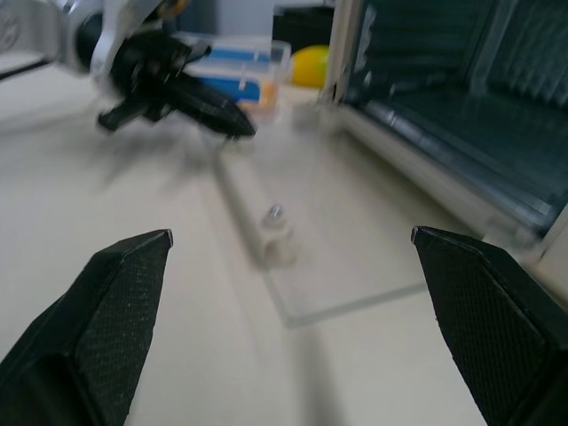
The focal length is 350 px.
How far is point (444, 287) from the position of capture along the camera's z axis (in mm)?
85

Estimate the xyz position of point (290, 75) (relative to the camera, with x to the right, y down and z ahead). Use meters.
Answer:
(0.015, -0.196, 0.503)

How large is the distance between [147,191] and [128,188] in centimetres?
1.6

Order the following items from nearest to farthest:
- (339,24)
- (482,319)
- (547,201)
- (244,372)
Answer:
(482,319)
(244,372)
(547,201)
(339,24)

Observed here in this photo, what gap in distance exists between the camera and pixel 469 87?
40.5 cm

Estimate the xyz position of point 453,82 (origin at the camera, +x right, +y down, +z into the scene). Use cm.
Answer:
(20.5, -15.2, 41.0)

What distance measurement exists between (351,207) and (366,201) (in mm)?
15

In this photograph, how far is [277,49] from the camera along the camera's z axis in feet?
1.471

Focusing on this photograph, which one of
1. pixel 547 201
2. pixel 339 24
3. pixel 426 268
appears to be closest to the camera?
pixel 426 268

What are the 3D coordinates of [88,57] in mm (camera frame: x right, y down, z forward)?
(-152, -123, 274)

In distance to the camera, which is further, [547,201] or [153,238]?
[547,201]

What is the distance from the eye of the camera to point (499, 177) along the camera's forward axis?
23.9 cm

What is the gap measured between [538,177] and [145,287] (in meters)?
0.267

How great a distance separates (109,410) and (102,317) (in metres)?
0.017

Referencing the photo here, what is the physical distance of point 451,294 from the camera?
0.268ft

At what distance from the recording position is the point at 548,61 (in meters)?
0.351

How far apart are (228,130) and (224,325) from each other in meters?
0.172

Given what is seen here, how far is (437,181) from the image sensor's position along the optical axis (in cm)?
23.4

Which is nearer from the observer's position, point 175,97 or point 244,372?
point 244,372

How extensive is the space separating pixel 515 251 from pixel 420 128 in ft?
0.479

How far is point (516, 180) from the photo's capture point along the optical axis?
0.236 metres

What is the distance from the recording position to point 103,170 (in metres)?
0.278

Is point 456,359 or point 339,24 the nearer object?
point 456,359
